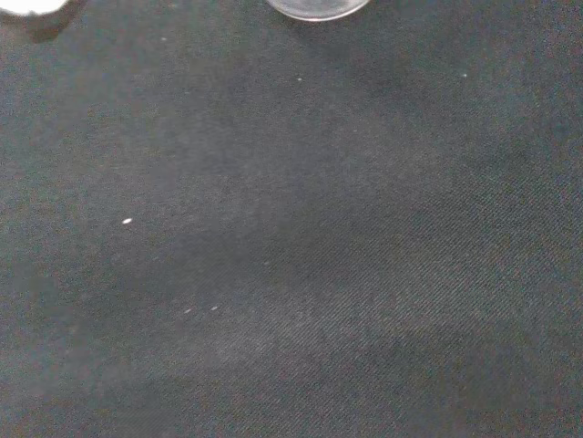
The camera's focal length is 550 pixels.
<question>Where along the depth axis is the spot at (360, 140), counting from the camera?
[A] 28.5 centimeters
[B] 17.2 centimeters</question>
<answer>B</answer>
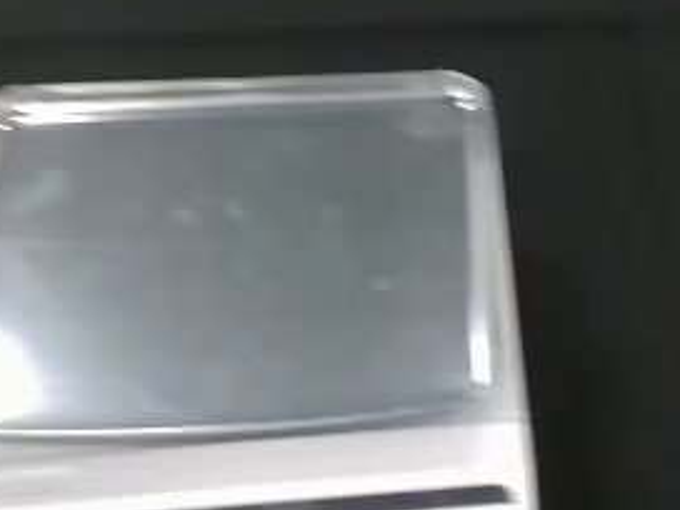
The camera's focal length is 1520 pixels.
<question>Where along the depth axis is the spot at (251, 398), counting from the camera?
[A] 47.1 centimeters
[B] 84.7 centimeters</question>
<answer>A</answer>
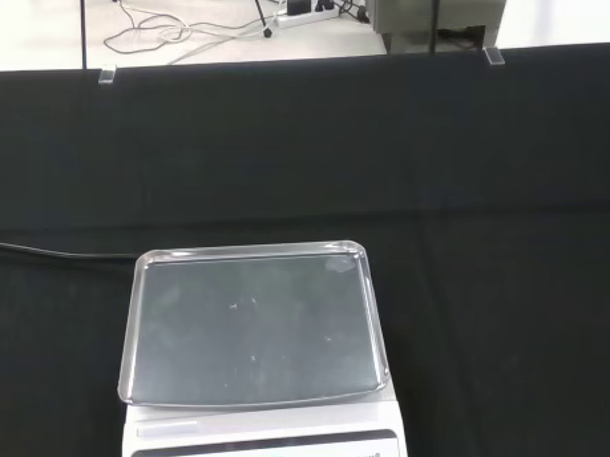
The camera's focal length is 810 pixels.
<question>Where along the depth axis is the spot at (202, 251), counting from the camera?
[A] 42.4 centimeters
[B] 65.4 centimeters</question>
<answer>B</answer>
